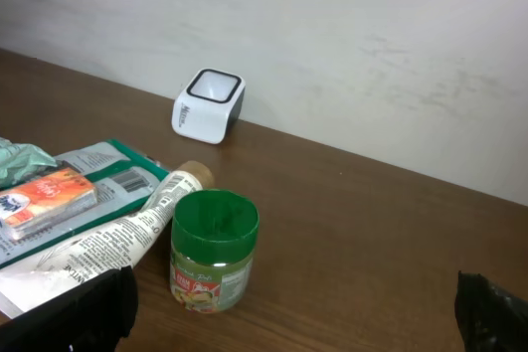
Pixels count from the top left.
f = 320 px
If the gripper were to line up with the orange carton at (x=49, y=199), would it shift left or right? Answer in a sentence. In the photo, the orange carton is found to the left of the gripper.
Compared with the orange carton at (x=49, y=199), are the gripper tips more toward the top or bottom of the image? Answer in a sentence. The gripper tips are nearer the bottom of the image than the orange carton at (x=49, y=199).
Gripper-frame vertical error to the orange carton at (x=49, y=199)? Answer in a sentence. The up/down offset of the orange carton at (x=49, y=199) from the tool axis, in the gripper's own frame, is 71 mm down.
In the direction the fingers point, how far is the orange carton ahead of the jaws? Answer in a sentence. Along where the gripper points, the separation between its tips and the orange carton is 179 mm.
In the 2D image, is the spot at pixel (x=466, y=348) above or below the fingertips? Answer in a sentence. The spot at pixel (x=466, y=348) appears below the fingertips in the 2D image.
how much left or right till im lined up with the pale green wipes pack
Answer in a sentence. The arm's lateral step to align the jaws with the pale green wipes pack is 268 mm to the left.
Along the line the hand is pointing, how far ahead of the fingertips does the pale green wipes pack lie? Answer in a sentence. The approach depth from the fingertips to the pale green wipes pack is about 206 mm.
